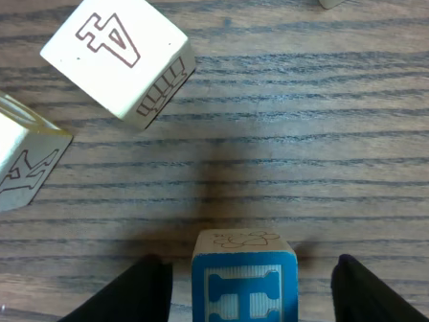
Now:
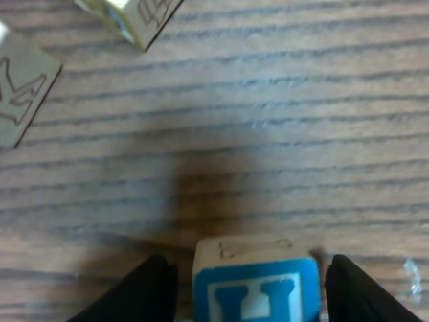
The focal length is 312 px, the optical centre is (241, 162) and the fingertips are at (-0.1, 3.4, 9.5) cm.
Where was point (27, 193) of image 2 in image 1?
[35, 244]
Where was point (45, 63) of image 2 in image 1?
[58, 142]
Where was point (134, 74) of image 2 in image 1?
[133, 147]
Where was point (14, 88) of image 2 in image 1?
[30, 166]
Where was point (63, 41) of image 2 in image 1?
[76, 115]
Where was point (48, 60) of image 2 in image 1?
[61, 138]
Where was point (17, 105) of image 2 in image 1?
[32, 177]
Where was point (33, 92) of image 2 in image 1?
[47, 163]
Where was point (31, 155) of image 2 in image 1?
[41, 213]
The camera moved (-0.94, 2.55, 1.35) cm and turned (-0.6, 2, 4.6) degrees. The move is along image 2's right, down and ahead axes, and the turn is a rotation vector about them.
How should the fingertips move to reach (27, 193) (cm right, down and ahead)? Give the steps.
In image 1: (35, 244)
Lens distortion: small
Corrected for the turn = (35, 244) rotated by (0.6, -2, -4.6) degrees = (27, 259)
Disparity in y = 259 - 193 = 66 px
Pixels from centre = 259 - 162 = 97 px
Depth = (focal length * move down - pixels from centre * move ahead) / disparity = (312 * 2.55 - 97 * 1.35) / 66 = (795.6 - 130.95) / 66 = 664.65 / 66 = 10.1 cm
Right of the camera = (x - centre x) * depth / focal length = (27 - 241) * 10.1 / 312 = -6.9 cm
Down from the camera = (y - centre y) * depth / focal length = (193 - 162) * 10.1 / 312 = 1.0 cm
Offset = (right, down, depth) - fingertips = (-6.9, 1.0, 10.1) - (-0.1, 3.4, 9.5) = (-6.8, -2.4, 0.6) cm
Between the fingers? no
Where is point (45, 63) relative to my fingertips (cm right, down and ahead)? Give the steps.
In image 1: (58, 142)
Lens distortion: small
Corrected for the turn = (58, 142) rotated by (0.6, -2, -4.6) degrees = (42, 154)
Disparity in y = 154 - 63 = 91 px
Pixels from centre = 154 - 162 = -8 px
Depth = (focal length * move down - pixels from centre * move ahead) / disparity = (312 * 2.55 - (-8) * 1.35) / 91 = (795.6 - (-10.8)) / 91 = 806.4 / 91 = 8.9 cm
Right of the camera = (x - centre x) * depth / focal length = (45 - 241) * 8.9 / 312 = -5.6 cm
Down from the camera = (y - centre y) * depth / focal length = (63 - 162) * 8.9 / 312 = -2.8 cm
Offset = (right, down, depth) - fingertips = (-5.6, -2.8, 8.9) - (-0.1, 3.4, 9.5) = (-5.5, -6.2, -0.6) cm
Between the fingers? no
